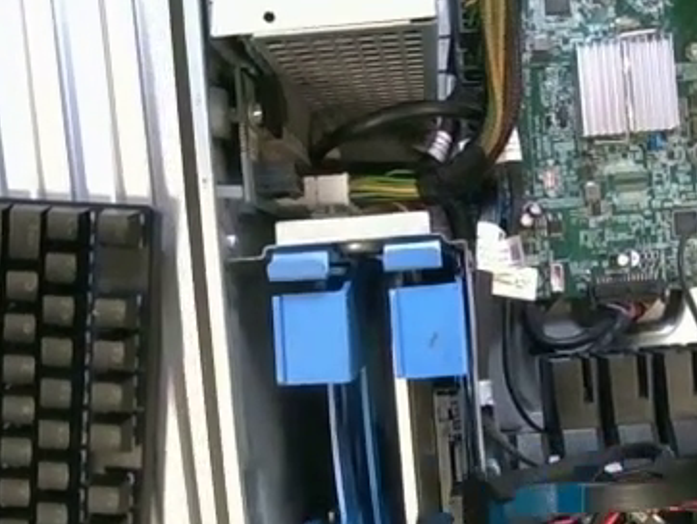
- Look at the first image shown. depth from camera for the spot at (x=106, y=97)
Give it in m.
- 0.401 metres.
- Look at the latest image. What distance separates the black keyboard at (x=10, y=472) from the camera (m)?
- 0.365 metres.
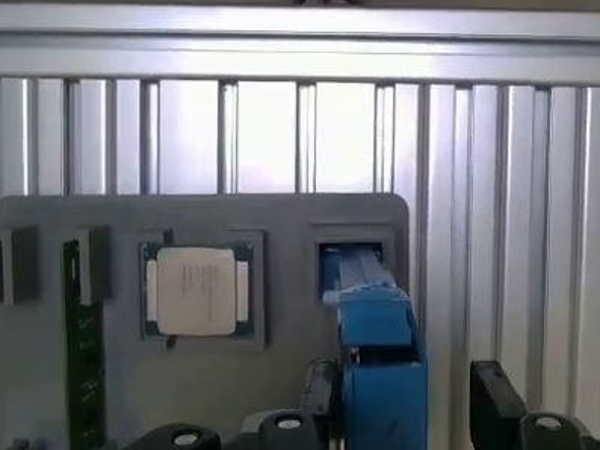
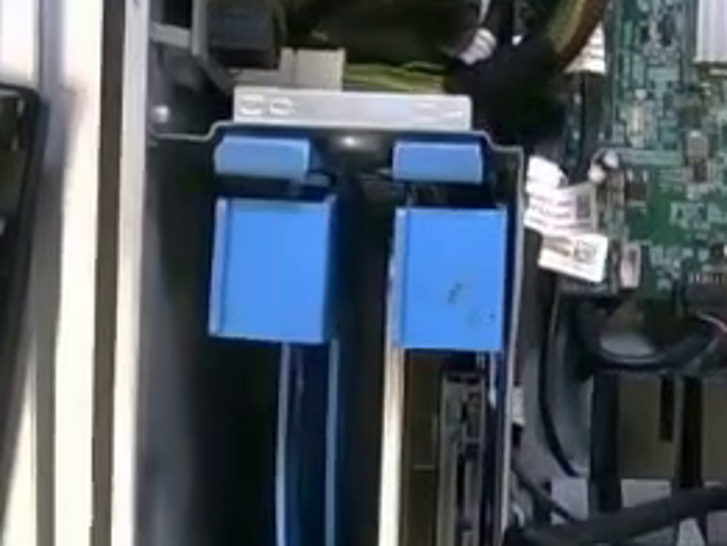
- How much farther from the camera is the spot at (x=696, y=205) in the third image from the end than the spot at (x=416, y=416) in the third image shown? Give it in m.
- 0.129 metres.
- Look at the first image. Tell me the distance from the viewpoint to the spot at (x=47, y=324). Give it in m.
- 0.364 metres.
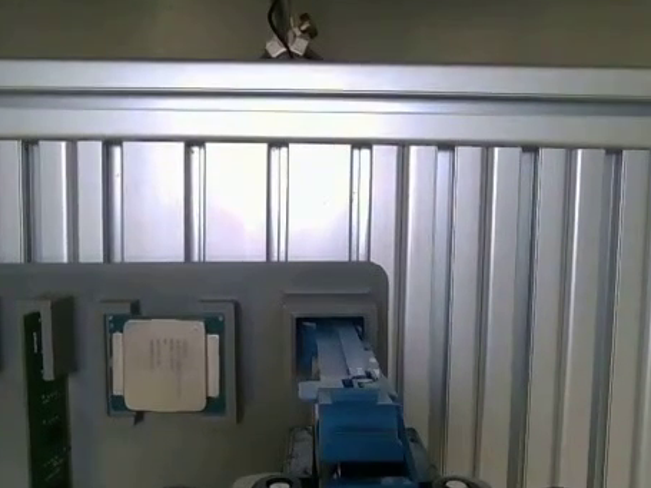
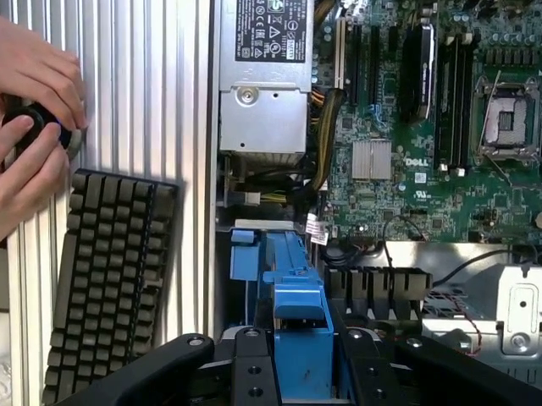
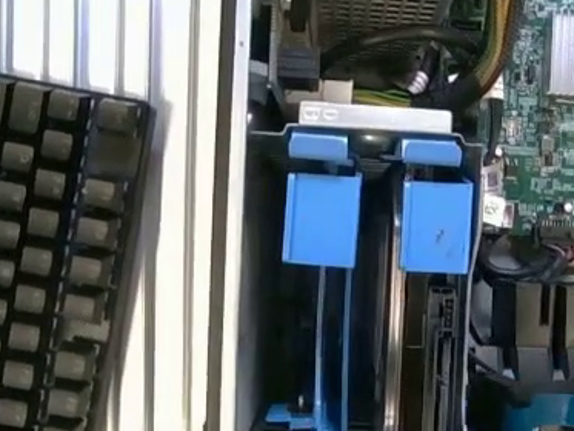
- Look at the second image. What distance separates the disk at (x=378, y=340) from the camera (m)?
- 0.139 metres.
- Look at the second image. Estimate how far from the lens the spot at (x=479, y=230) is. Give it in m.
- 0.293 metres.
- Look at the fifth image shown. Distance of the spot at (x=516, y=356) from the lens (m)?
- 0.317 metres.
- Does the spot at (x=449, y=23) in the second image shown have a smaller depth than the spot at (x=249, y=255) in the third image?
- No.
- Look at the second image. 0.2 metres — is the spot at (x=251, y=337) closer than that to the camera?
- No.
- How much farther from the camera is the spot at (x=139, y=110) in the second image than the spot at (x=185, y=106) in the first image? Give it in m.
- 0.091 metres.
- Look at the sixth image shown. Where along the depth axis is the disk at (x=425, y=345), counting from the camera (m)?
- 0.180 metres.
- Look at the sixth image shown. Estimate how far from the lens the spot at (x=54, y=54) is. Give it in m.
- 0.354 metres.
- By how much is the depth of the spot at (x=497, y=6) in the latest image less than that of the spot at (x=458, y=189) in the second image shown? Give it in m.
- 0.057 metres.
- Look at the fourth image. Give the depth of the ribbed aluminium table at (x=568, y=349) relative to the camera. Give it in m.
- 0.272 metres.
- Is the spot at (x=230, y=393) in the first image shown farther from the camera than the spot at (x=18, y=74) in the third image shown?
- No.
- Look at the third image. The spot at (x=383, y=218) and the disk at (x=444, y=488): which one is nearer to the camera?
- The disk at (x=444, y=488).
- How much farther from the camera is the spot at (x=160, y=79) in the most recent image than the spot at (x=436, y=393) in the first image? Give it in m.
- 0.127 metres.
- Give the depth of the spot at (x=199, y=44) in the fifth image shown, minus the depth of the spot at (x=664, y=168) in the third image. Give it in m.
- 0.065 metres.
